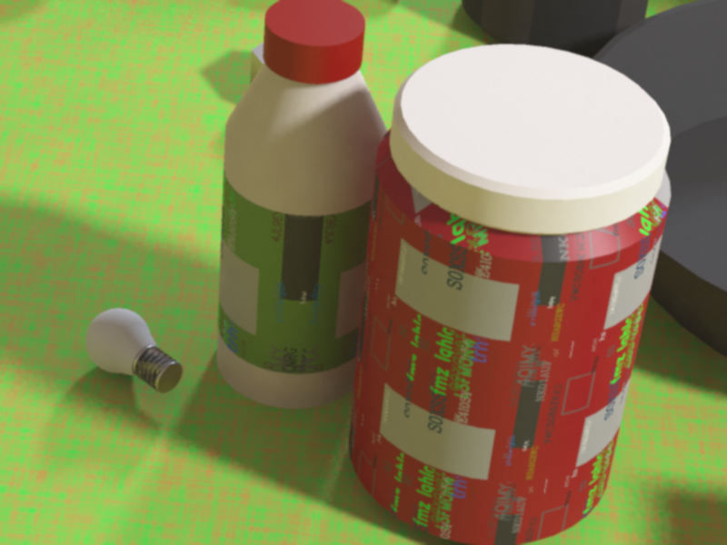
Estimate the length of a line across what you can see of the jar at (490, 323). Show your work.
Physical span ≈ 14.9 cm
Edge pixels: (444, 537), (551, 48)
Span in pixels = √((551 - 444)² + (537 - 48)²) = 501 px
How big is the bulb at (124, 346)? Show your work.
Physical span ≈ 3.5 cm
Edge pixels: (95, 317), (168, 391)
Span in pixels = √((168 - 95)² + (391 - 317)²) = 104 px
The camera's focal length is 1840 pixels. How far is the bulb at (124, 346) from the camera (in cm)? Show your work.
Distance = focal length · physical span / span in pixels = 1840 · 3.5 / 104 = 61.9 cm
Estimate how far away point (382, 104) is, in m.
0.76
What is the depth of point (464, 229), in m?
0.49
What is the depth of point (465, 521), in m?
0.55
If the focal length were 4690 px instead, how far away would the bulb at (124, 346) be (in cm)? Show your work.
Distance = focal length · physical span / span in pixels = 4690 · 3.5 / 104 = 157.8 cm
